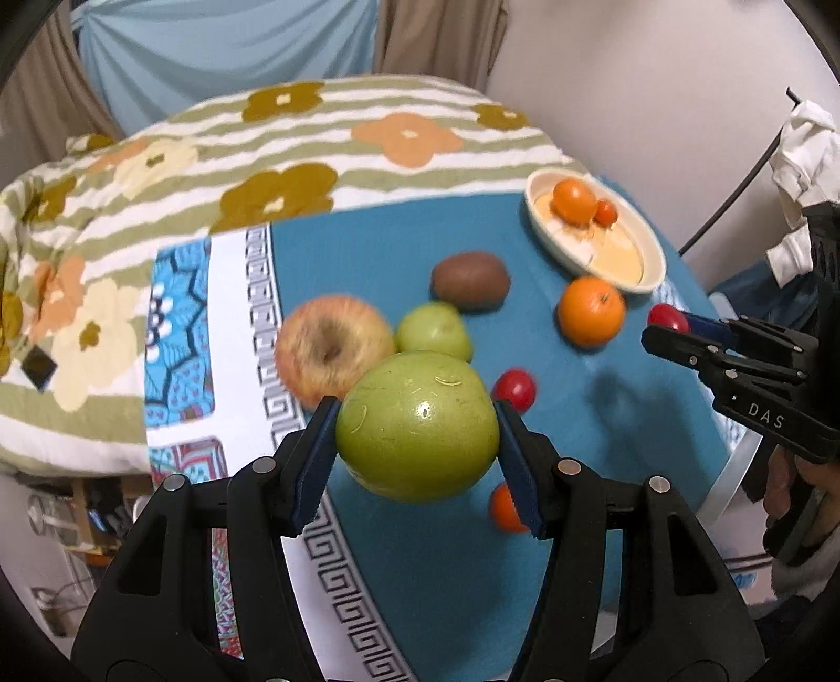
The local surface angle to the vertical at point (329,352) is 73 degrees.
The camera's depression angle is 61 degrees.
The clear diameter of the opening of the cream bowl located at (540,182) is 19.2 cm.
